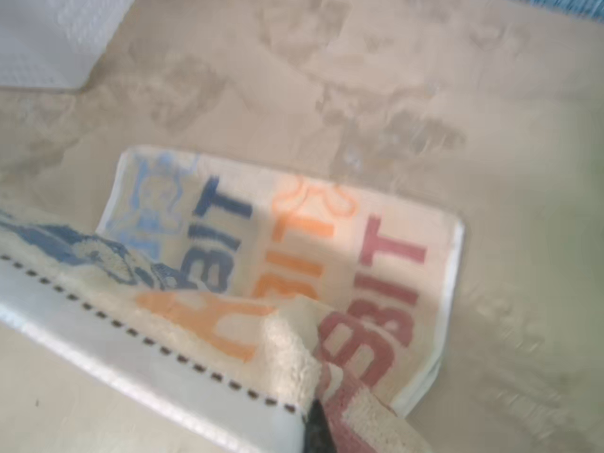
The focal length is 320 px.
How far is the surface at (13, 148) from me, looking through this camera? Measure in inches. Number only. 11.7
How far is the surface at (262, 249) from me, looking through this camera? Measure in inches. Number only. 9.1
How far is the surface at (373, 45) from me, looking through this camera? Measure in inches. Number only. 12.5
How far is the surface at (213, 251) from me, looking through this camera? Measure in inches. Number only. 9.2
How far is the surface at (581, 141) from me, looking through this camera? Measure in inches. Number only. 9.8
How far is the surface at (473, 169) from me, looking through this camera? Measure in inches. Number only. 9.6
